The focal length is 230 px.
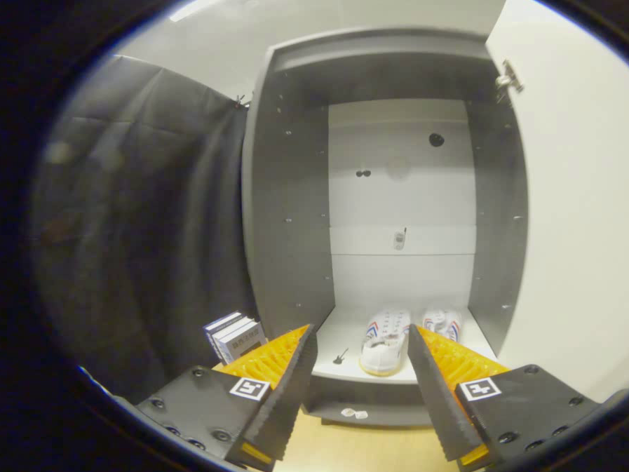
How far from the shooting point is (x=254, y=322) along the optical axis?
63.5 centimetres

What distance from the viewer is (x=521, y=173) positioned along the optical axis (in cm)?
19.6

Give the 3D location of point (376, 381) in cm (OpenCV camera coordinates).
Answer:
(7.7, 25.1, 27.2)

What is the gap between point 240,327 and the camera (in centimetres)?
59.9

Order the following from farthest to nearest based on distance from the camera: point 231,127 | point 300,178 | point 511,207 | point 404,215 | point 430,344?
point 231,127, point 404,215, point 300,178, point 511,207, point 430,344

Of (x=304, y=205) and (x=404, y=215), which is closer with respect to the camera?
(x=304, y=205)

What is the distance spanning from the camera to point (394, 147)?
492 millimetres

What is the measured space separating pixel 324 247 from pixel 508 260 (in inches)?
14.89

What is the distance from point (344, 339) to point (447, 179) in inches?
18.13

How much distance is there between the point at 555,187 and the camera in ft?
0.41

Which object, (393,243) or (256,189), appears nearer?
(256,189)

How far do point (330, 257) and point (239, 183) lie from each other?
675 mm

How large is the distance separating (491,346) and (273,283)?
0.39m

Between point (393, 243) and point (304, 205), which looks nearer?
point (304, 205)

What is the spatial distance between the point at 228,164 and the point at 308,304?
2.656 feet

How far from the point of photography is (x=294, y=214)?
0.39 meters

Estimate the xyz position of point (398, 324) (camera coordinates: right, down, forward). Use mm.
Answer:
(156, 201, 398)

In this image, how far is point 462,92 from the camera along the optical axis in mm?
335

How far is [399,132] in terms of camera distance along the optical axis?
48.1 centimetres

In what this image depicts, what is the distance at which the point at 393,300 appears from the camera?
1.756 ft

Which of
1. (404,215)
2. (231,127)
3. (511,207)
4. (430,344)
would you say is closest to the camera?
(430,344)

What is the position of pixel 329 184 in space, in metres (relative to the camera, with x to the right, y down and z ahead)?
(0.034, -0.145, 0.558)

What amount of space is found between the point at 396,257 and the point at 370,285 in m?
0.10
